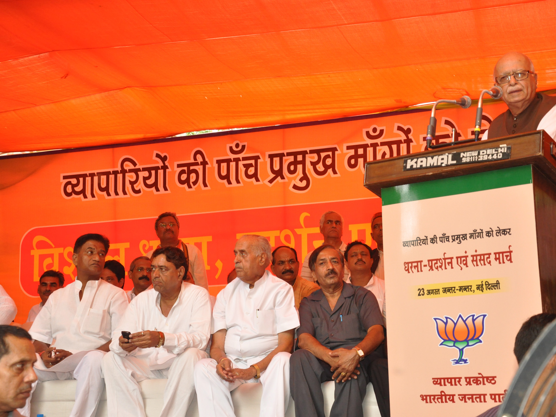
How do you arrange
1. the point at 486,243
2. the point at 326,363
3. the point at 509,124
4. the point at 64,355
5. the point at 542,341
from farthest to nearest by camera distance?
1. the point at 64,355
2. the point at 326,363
3. the point at 509,124
4. the point at 486,243
5. the point at 542,341

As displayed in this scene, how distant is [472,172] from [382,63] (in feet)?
9.55

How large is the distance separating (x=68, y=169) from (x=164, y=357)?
3782 millimetres

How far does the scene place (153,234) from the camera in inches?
284

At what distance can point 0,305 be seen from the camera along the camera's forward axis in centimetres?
506

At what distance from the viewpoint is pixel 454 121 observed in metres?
6.20

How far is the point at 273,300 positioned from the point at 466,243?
233 centimetres

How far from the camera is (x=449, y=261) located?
2.27 meters

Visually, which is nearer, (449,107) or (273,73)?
(273,73)

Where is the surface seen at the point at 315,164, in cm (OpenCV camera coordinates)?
(40, -47, 669)

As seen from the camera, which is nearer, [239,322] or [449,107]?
[239,322]

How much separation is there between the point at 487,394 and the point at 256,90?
3.96m

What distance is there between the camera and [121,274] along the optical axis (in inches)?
256

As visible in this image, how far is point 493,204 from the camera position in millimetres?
2207

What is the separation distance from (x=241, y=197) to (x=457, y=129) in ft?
7.80

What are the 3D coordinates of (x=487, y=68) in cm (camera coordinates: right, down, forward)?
(166, -110, 499)

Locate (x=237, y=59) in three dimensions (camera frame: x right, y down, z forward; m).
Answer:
(-0.32, -1.16, 4.93)

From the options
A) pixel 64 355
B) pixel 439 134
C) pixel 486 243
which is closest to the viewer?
pixel 486 243

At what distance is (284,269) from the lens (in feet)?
17.4

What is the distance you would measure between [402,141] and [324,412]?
3.32m

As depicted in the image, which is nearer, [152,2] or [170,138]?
[152,2]

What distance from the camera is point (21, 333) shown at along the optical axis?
232cm

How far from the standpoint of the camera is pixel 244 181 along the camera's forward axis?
6.95 metres
